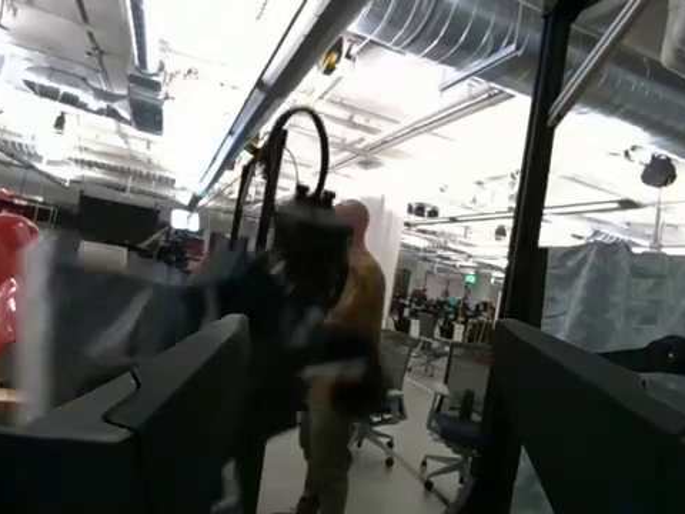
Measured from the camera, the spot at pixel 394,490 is 10.5 feet away.
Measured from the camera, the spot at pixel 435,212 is 17.6 feet away.
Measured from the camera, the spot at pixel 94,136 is 17.2 feet away.
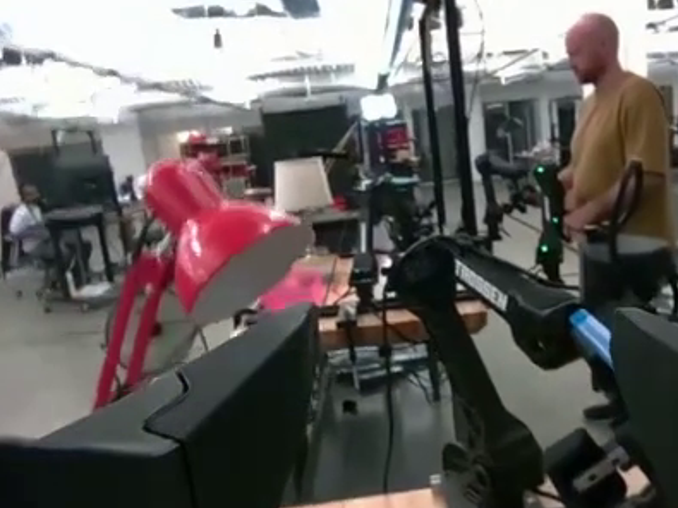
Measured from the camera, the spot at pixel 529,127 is 15.6 feet away.
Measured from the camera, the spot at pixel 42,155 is 18.0 feet away.
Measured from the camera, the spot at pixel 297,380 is 0.3 feet away.
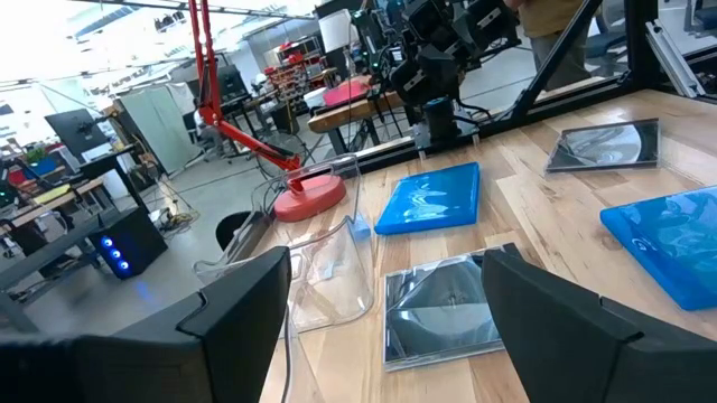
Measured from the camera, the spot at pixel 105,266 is 12.1 feet away.
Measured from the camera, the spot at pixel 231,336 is 0.2 feet away.
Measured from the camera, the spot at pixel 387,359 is 1.0 feet away.
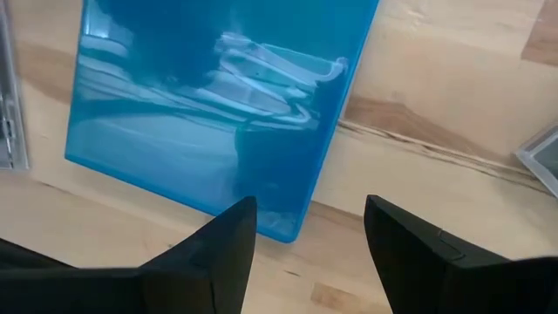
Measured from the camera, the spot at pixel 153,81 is 0.5 feet away.
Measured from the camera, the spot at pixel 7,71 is 0.5 feet away.
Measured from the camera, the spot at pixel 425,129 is 0.4 feet away.
